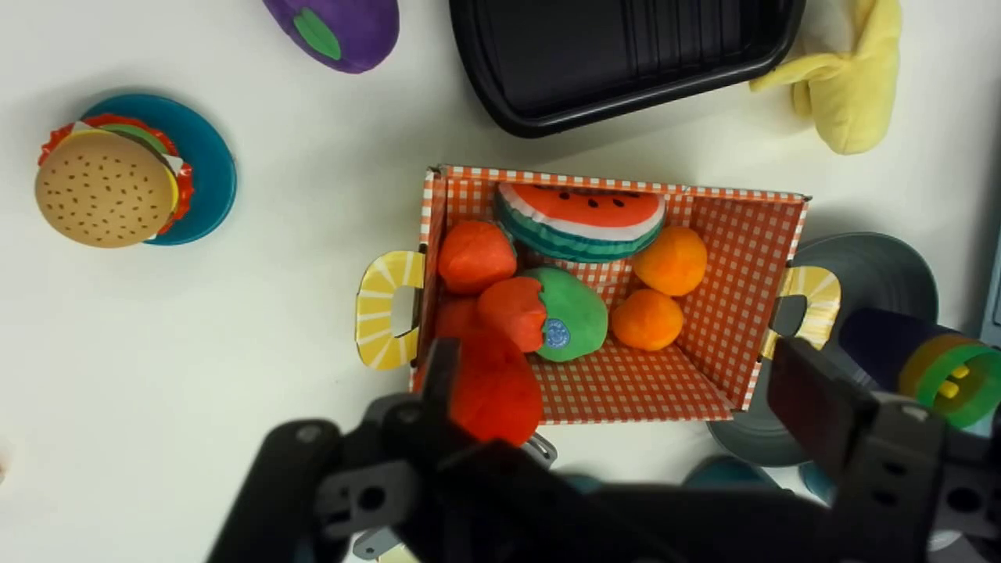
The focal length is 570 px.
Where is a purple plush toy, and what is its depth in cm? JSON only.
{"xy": [346, 30], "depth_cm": 32.3}
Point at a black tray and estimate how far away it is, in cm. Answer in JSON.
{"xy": [575, 61], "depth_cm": 41.7}
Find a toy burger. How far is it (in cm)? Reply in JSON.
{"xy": [134, 182], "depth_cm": 33.1}
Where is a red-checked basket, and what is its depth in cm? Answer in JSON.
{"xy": [686, 381], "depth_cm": 46.9}
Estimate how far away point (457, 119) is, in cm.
42.0
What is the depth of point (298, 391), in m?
0.479
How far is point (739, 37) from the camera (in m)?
0.438
